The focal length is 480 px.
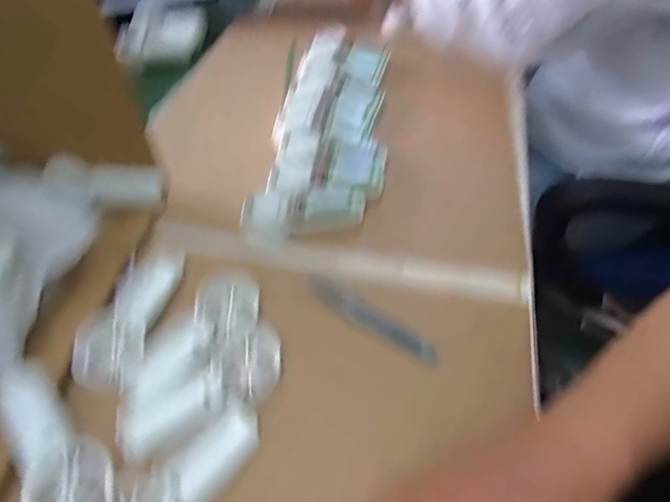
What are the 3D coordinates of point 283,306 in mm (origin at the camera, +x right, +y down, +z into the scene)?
(-40, 43, 368)

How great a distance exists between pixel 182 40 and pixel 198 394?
0.556 meters

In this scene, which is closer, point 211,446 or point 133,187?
point 211,446

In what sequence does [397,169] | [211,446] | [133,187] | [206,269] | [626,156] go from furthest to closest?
[626,156] > [397,169] > [133,187] > [206,269] > [211,446]

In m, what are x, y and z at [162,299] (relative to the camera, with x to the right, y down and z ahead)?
(-0.136, 0.038, 0.377)

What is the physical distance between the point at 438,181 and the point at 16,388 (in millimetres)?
453

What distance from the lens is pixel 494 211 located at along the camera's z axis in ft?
1.862

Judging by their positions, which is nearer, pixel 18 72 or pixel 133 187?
pixel 133 187

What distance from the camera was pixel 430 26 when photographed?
58.4 cm

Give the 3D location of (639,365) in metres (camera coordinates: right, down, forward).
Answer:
(0.189, 0.071, 0.296)

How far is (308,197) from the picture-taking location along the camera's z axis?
43.4 cm

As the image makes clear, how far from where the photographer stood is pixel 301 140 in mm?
495

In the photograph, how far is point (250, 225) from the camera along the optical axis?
42.6 centimetres

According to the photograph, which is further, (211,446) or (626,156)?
(626,156)

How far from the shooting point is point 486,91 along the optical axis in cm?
64.3

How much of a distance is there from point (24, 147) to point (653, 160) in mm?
830

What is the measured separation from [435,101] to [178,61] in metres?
0.377

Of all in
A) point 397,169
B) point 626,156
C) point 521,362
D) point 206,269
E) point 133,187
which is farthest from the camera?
point 626,156

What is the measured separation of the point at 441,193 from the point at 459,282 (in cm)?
20.3

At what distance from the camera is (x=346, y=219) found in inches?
16.96

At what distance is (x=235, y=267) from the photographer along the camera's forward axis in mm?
389

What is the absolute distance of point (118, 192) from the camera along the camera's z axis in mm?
435

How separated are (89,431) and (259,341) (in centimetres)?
11.9
